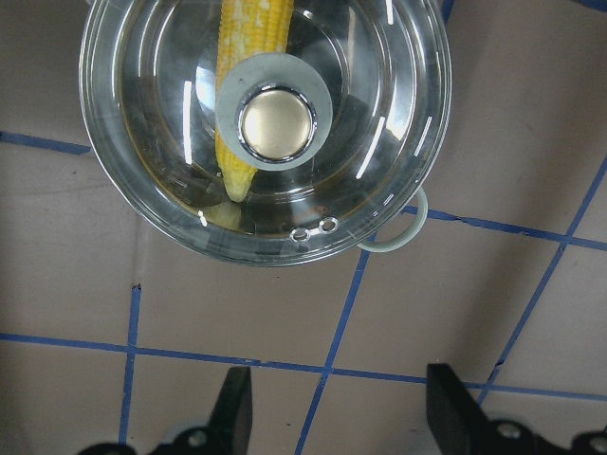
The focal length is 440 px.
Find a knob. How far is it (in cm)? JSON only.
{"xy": [277, 123], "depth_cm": 23.5}
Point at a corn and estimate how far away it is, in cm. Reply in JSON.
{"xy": [253, 33], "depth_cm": 30.5}
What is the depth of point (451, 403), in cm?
12.5
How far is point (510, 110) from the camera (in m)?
0.447
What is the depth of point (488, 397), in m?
0.628
